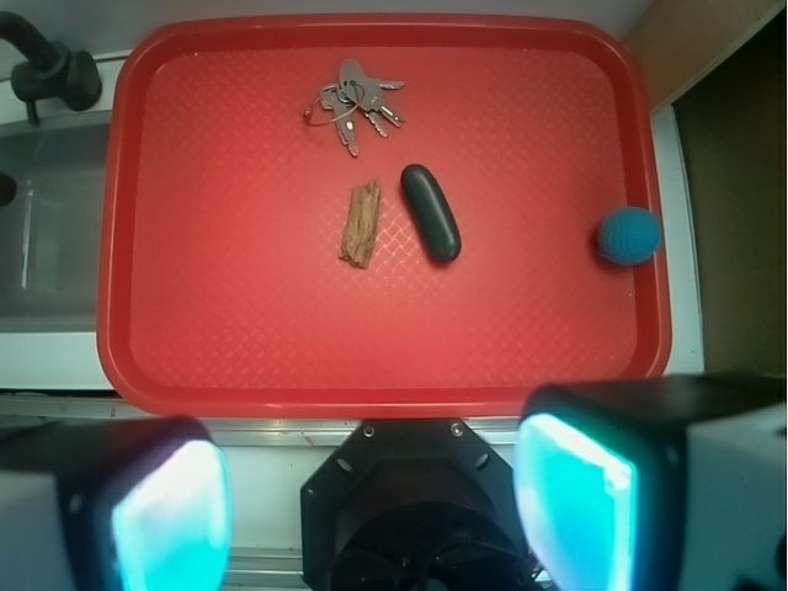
depth reading for the silver keys at pixel (357, 97) (inches):
11.7
gripper opening for the brown wood chip at pixel (360, 224) (inches):
0.8
the red tray at pixel (369, 371) distance from lens (inches):
11.2
camera range to the brown wood chip at pixel (360, 224) (inches):
11.0
camera-to-dark oval case at pixel (430, 212) distance (inches):
10.8
